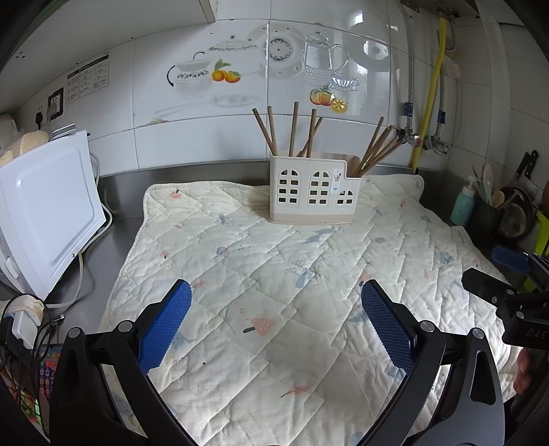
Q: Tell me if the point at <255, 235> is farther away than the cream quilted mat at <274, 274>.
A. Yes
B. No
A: A
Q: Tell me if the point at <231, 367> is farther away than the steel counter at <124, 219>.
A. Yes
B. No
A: B
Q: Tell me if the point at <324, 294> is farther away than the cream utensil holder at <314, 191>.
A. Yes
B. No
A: B
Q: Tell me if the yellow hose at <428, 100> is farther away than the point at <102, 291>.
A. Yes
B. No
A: A
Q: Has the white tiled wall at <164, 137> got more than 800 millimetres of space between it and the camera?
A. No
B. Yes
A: A
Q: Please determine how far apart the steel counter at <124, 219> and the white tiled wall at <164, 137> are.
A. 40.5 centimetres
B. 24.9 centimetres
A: B
